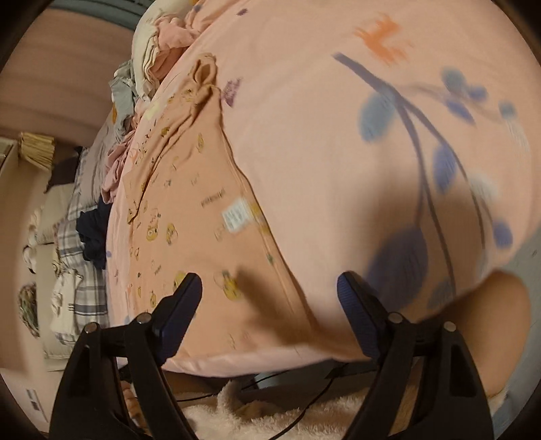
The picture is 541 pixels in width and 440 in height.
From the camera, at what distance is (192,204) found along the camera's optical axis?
0.213m

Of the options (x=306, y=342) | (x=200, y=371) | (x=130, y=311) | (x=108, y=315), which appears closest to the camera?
(x=306, y=342)

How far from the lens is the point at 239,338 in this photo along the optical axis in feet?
0.486

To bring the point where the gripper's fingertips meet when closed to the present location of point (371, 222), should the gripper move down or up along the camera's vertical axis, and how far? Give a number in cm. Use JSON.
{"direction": "up", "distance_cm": 3.5}

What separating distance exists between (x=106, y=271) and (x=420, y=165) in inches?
37.33

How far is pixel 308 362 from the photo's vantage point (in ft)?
0.398

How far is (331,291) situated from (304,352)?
0.164 ft

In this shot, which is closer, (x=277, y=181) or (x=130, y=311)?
(x=277, y=181)

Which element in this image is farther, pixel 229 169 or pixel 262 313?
pixel 229 169

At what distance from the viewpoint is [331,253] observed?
0.116 m

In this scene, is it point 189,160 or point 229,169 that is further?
point 189,160

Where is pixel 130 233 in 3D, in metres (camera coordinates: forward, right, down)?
(0.402, -0.329, 0.031)

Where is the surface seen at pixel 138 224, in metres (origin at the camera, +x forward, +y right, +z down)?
(0.351, -0.264, 0.009)

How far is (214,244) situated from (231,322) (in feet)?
0.228

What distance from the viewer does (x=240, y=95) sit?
0.197 meters

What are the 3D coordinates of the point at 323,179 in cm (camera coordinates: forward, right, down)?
(12.4, 3.2, -2.5)

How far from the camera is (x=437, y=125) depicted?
0.258ft

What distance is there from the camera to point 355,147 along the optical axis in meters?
0.112

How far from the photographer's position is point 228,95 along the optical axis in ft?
0.699

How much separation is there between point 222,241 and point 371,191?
0.122 m

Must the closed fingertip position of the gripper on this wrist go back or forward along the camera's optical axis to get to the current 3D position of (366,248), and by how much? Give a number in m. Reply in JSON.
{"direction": "back", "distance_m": 0.026}

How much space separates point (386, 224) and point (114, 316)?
0.808 metres

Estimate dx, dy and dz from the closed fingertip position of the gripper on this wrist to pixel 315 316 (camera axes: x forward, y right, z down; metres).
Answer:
(-0.013, 0.027, 0.023)

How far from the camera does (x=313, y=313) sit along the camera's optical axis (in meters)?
0.118

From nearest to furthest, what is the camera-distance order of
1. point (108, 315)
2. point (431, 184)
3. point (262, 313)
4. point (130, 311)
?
point (431, 184), point (262, 313), point (130, 311), point (108, 315)

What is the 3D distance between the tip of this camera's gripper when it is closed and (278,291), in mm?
13

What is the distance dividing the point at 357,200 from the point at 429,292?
66 mm
